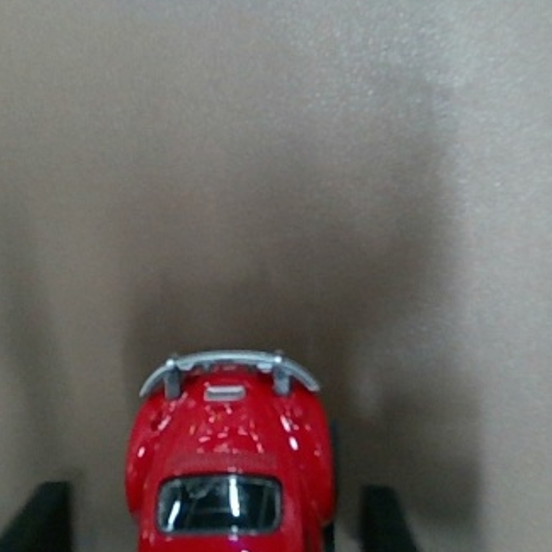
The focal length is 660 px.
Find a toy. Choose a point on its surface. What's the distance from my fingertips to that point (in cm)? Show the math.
Where the fingertips would meet: pixel (222, 515), depth ≈ 16.4 cm
Toy: pixel (230, 461), depth ≈ 12.4 cm
Forward = object depth - fingertip depth = 12.4 - 16.4 = -4.0 cm
Right of the fingertips ≈ 0.4 cm
Down from the fingertips ≈ -2.5 cm
Total distance = √(forward² + right² + down²) = √((-4.0)² + 0.4² + (-2.5)²) = 4.7 cm
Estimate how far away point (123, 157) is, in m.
0.15
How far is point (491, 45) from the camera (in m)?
0.14
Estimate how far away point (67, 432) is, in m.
0.16
